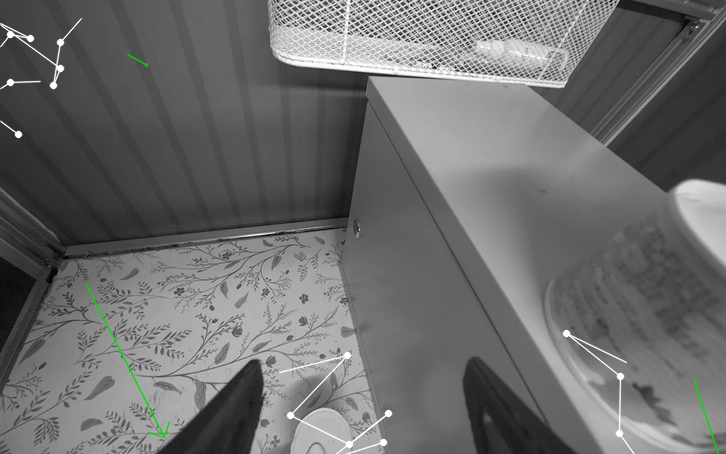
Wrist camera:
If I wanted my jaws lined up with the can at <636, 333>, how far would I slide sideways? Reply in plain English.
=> 0.096 meters right, more or less.
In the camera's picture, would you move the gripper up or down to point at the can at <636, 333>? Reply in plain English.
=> Should be up.
